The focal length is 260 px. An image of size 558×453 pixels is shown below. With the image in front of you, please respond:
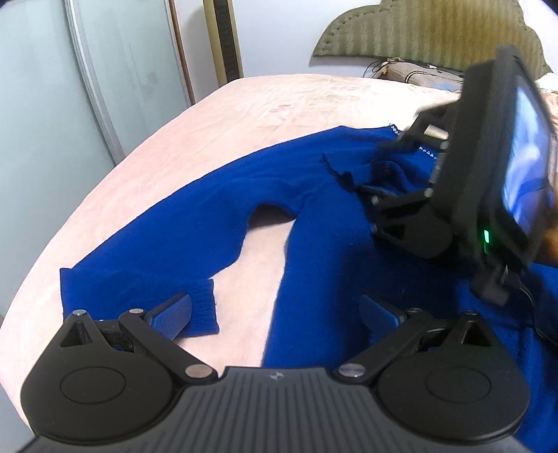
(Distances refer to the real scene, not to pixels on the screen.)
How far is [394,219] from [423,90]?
60.8 cm

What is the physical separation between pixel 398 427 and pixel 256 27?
1577mm

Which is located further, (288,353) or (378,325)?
(288,353)

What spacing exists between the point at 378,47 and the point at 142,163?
141.7 centimetres

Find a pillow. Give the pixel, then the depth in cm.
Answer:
[418, 75], 87.9 cm

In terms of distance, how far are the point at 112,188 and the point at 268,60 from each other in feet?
4.31

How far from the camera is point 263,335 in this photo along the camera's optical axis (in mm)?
164

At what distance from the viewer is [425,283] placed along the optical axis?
6.61 inches

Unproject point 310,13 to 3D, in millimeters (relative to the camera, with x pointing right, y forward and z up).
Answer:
(194, 1032, 1165)

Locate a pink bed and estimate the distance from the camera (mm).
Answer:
(264, 101), 500 mm

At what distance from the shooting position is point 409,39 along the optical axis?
103.5 centimetres

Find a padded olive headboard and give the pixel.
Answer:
(429, 31)

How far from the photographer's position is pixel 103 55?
0.62 meters

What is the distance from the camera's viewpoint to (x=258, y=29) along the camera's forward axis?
1.12 metres

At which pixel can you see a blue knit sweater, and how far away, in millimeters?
(324, 223), 225 millimeters

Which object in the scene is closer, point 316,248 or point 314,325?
point 314,325

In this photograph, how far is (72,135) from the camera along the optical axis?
0.59 meters

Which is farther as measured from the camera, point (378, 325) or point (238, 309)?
point (238, 309)

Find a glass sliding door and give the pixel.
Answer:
[70, 104]

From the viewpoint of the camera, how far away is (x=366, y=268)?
0.19 metres

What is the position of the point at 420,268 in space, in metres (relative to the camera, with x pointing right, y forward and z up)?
(0.112, 0.177, -0.028)

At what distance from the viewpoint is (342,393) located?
5.1cm
